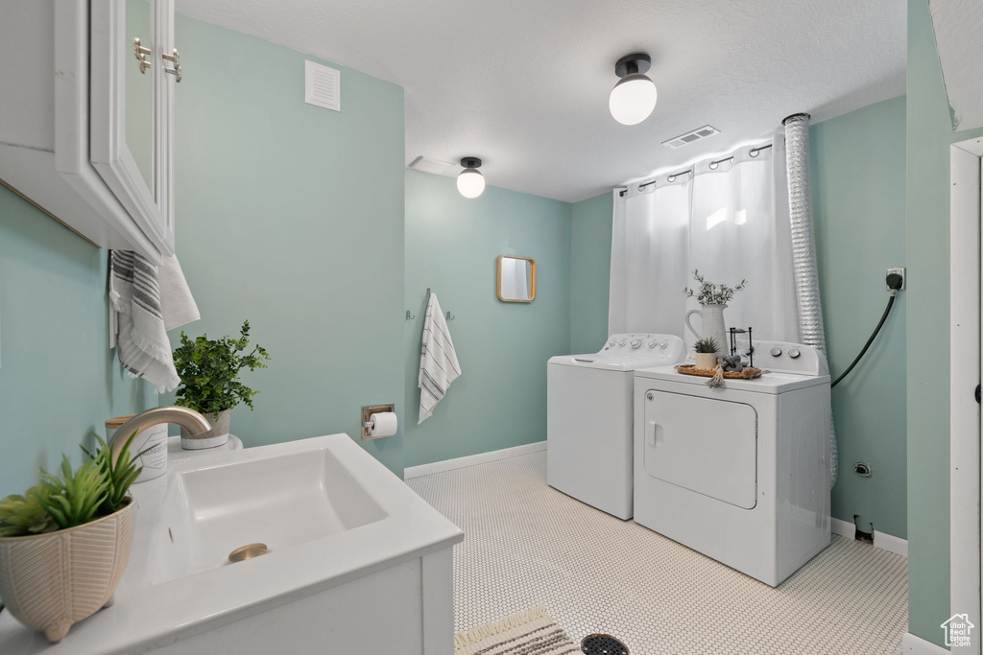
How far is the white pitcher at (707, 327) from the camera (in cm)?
226.4
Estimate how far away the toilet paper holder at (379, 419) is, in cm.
181.4
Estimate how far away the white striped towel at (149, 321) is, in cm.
95.7
